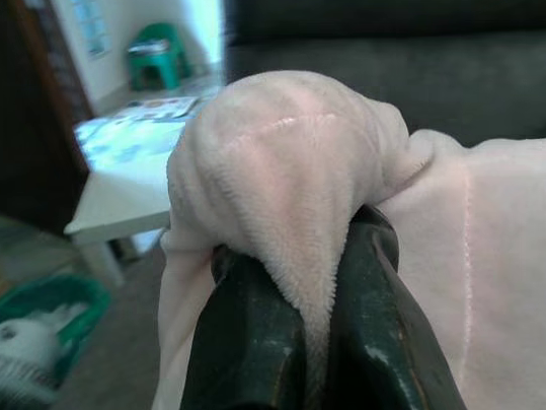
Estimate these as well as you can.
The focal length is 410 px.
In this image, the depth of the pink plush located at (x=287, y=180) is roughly 64 millimetres.
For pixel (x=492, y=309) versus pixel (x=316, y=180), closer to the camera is pixel (x=316, y=180).
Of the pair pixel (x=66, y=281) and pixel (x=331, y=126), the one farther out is pixel (x=66, y=281).
